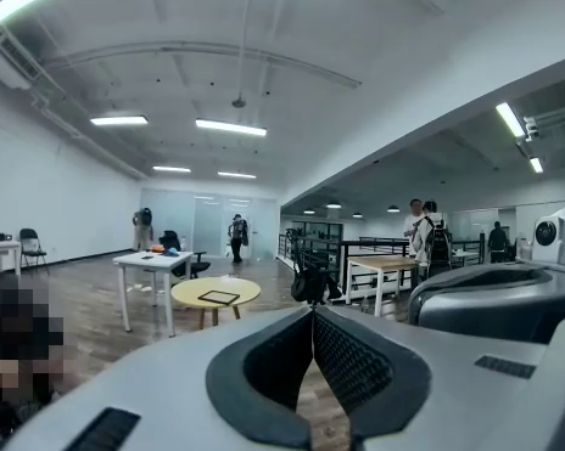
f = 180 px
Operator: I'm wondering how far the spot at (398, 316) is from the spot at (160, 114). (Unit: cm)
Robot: 618
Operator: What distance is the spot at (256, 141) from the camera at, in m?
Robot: 5.07
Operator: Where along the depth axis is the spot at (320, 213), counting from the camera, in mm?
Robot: 6351
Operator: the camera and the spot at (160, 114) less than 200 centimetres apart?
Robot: no
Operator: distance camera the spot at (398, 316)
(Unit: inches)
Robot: 82
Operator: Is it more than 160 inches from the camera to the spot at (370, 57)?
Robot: no
